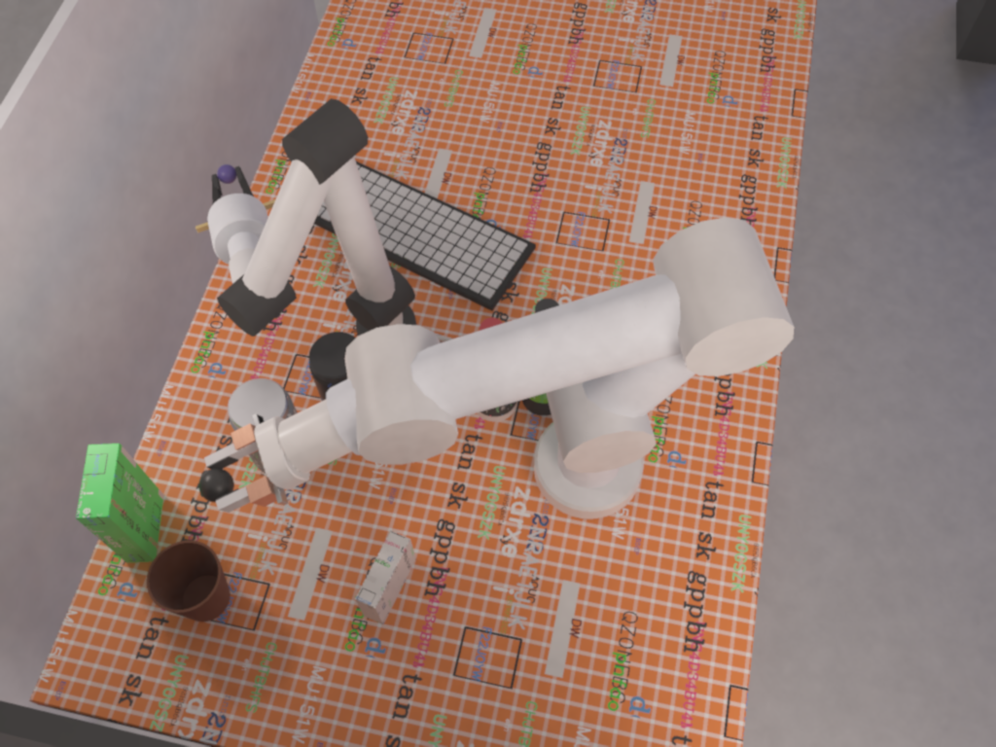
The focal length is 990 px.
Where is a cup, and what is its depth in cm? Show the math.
Position in the image: (189, 581)
Endpoints: (151, 565), (229, 591)
Apparent size = √((229 - 151)² + (591 - 565)²) = 82 px
True size ≈ 9.8 cm
Depth = focal length × true size / apparent size = 990 × 9.8 / 82 = 118.3 cm
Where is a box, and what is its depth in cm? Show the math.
Position in the image: (120, 503)
Endpoints: (114, 552), (126, 451)
Apparent size = √((126 - 114)² + (552 - 451)²) = 102 px
True size ≈ 13.1 cm
Depth = focal length × true size / apparent size = 990 × 13.1 / 102 = 127.1 cm
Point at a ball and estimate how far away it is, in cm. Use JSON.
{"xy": [215, 483], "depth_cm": 112.2}
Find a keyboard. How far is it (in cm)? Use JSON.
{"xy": [441, 239], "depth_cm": 148.8}
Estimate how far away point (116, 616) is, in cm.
124.2
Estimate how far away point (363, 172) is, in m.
1.55
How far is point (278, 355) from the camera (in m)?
1.42
